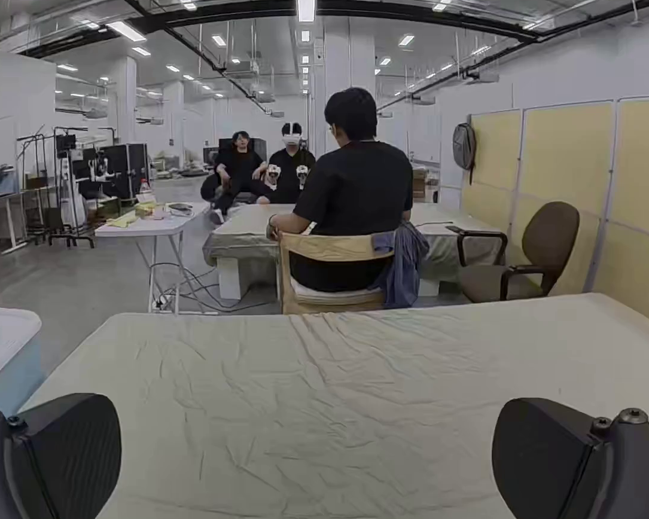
How far away from the viewer does the surface at column 535, row 121 sit (feet)?
6.7 feet.

Find the depth of the surface at column 224, row 54. In feet, please.
21.8 feet or so.

Report the depth value at the surface at column 554, row 28. In feet, please.
Looks like 15.5 feet.

